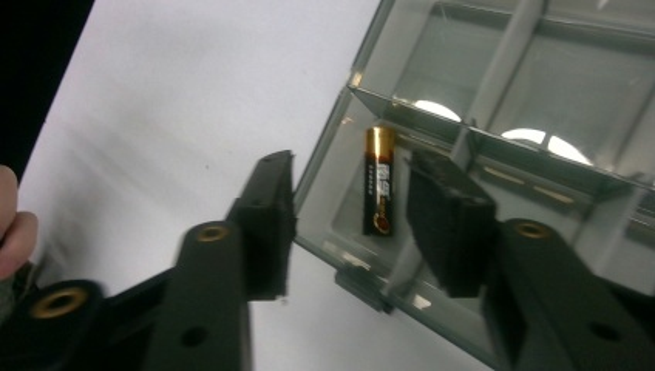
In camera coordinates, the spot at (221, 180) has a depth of 20.6 cm.
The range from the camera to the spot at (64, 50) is 31.8 cm.
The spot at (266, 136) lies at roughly 19.5 cm from the camera.
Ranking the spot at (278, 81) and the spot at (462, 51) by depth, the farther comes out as the spot at (278, 81).
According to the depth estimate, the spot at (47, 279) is 28.2 cm from the camera.
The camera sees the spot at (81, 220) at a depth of 27.0 cm.
